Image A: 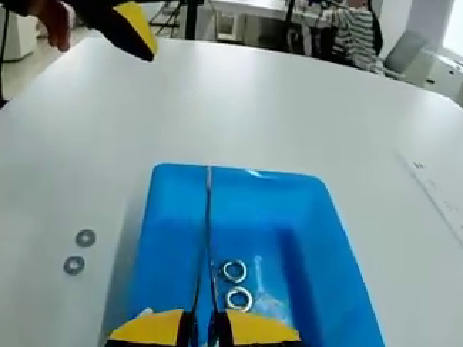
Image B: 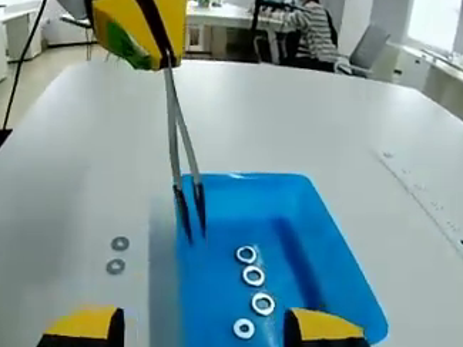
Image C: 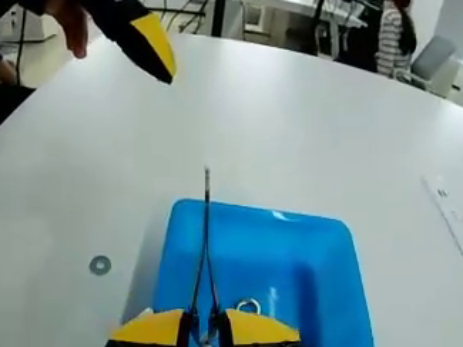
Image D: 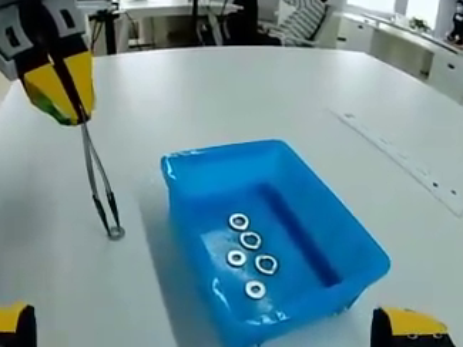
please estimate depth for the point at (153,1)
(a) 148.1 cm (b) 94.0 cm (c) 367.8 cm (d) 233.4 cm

(d)

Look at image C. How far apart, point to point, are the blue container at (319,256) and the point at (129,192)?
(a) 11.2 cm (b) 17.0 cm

(b)

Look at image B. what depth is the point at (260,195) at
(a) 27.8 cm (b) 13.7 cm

(a)

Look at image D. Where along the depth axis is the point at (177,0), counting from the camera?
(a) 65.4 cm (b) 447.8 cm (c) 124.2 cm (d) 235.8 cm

(d)

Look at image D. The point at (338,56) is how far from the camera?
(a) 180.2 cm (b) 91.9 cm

(b)

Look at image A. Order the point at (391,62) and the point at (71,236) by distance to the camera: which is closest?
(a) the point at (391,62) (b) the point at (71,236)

(b)

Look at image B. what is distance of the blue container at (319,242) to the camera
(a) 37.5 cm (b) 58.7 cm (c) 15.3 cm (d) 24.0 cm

(d)

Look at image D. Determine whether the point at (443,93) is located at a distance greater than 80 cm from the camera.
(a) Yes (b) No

(a)

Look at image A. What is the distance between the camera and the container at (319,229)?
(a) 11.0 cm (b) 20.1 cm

(b)

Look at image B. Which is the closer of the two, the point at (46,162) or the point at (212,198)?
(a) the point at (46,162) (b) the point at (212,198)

(b)

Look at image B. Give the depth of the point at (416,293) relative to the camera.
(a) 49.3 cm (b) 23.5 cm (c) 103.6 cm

(b)

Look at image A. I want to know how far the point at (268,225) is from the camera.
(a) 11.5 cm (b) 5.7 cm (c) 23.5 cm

(c)

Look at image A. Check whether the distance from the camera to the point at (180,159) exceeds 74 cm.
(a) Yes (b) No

(b)

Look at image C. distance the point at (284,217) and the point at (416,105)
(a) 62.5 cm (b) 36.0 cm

(a)

